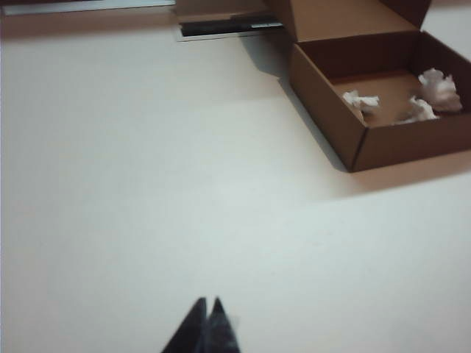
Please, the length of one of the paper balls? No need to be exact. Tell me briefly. Best guess, 59 mm.
